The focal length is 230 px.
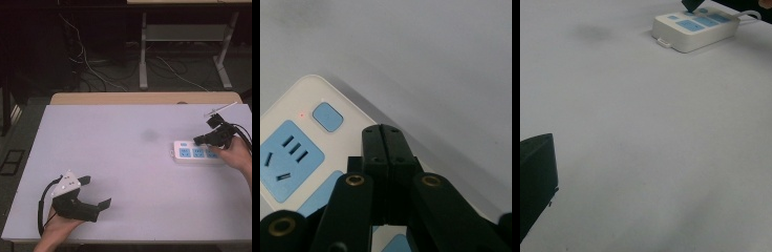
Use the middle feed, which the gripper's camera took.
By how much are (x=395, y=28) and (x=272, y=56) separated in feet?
0.324

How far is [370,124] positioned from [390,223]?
0.054 metres

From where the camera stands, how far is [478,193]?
0.137 m

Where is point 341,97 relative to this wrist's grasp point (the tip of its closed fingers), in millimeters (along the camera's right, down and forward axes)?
(-19, -23, 15)

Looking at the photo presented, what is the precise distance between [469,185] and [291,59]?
0.152m

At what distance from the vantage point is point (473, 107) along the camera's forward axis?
15.1 centimetres

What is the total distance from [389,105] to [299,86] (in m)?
0.060

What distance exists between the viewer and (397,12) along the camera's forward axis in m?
0.176

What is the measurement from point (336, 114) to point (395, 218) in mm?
67

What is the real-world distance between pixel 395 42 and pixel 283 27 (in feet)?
0.313

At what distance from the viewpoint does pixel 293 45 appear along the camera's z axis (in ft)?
0.571

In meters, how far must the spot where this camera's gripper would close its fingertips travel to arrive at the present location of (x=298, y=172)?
0.044

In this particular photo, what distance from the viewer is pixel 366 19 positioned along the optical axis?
6.94 inches

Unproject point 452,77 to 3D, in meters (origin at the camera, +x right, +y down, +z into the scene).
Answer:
(0.043, -0.032, 0.158)

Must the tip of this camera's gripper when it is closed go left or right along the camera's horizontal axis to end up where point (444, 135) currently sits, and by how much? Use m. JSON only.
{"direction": "right", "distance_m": 0.041}

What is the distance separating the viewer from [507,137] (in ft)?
0.475

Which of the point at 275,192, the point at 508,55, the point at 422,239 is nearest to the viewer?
the point at 422,239

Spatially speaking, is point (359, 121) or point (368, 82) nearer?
point (359, 121)

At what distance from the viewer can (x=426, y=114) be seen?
0.152 metres

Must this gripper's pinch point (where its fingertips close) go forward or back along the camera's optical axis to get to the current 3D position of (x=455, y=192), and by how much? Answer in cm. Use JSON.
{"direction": "back", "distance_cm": 4.5}

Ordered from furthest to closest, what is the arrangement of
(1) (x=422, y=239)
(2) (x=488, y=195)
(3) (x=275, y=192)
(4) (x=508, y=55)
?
1. (4) (x=508, y=55)
2. (2) (x=488, y=195)
3. (3) (x=275, y=192)
4. (1) (x=422, y=239)

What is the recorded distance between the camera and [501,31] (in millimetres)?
165

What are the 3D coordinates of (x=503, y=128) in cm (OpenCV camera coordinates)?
(7.0, 0.2, 14.6)

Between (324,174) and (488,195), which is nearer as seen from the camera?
(324,174)

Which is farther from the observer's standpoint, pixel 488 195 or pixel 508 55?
pixel 508 55

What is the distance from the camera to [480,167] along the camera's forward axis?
5.55 inches

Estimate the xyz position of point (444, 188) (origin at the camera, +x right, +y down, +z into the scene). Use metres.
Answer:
(0.017, 0.018, 0.069)
